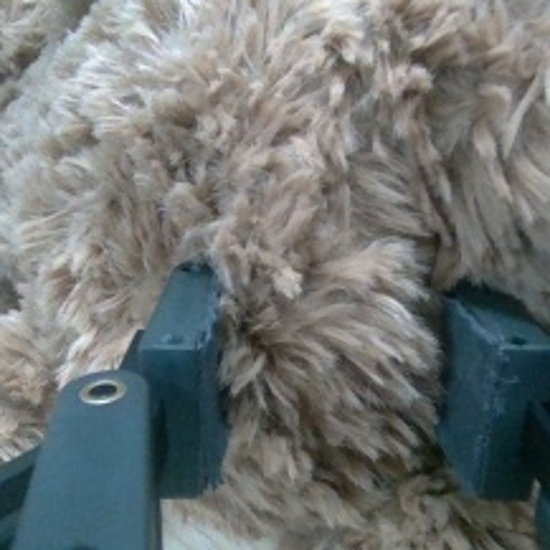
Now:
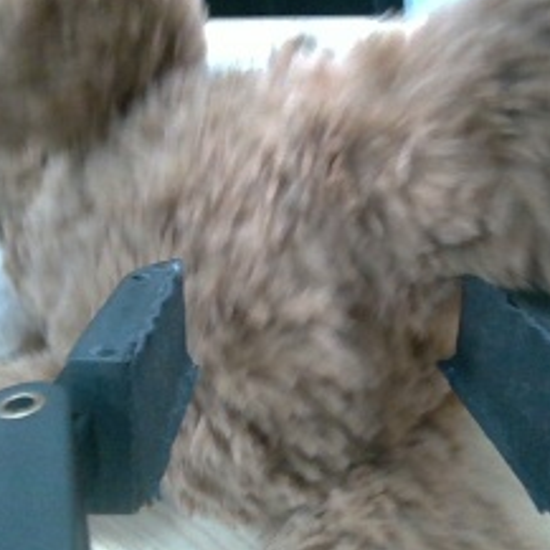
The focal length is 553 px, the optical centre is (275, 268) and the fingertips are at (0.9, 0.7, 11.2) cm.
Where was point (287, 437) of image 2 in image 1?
[329, 433]
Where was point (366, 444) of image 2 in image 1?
[432, 445]
